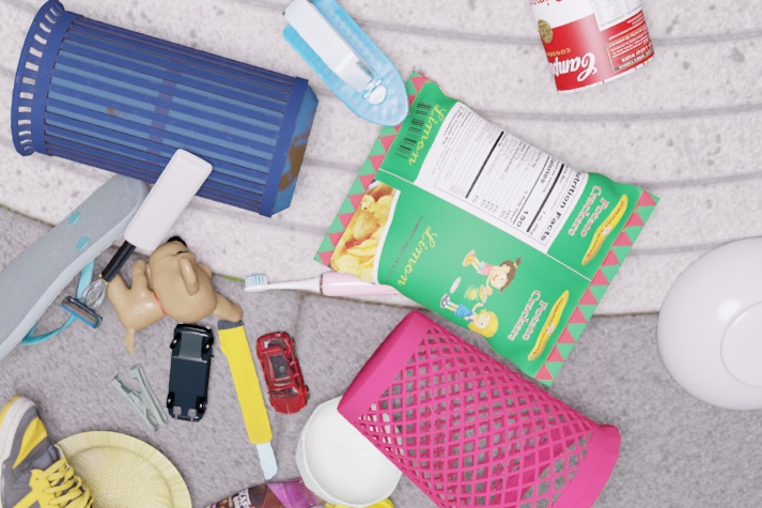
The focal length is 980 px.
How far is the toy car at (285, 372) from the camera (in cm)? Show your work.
Opposite edges: (271, 332), (294, 413)
Physical span across the view ≈ 8.8 cm
Span in pixels = √((294 − 271)² + (413 − 332)²) = 84 px
Distance from the camera = focal length × physical span ÷ span in pixels = 980 × 8.8 ÷ 84 = 102.7 cm
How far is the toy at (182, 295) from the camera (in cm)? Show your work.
Opposite edges: (126, 348), (239, 306)
Physical span across the view ≈ 12.1 cm
Span in pixels = √((239 − 126)² + (348 − 306)²) = 121 px
Distance from the camera = focal length × physical span ÷ span in pixels = 980 × 12.1 ÷ 121 = 98.0 cm
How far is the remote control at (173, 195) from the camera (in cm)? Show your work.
Opposite edges: (199, 156), (136, 249)
Physical span across the view ≈ 10.0 cm
Span in pixels = √((199 − 136)² + (249 − 156)²) = 112 px
Distance from the camera = focal length × physical span ÷ span in pixels = 980 × 10.0 ÷ 112 = 87.5 cm
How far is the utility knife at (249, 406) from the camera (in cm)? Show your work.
Opposite edges: (226, 320), (273, 477)
Physical span across the view ≈ 17.6 cm
Span in pixels = √((273 − 226)² + (477 − 320)²) = 164 px
Distance from the camera = focal length × physical span ÷ span in pixels = 980 × 17.6 ÷ 164 = 105.2 cm
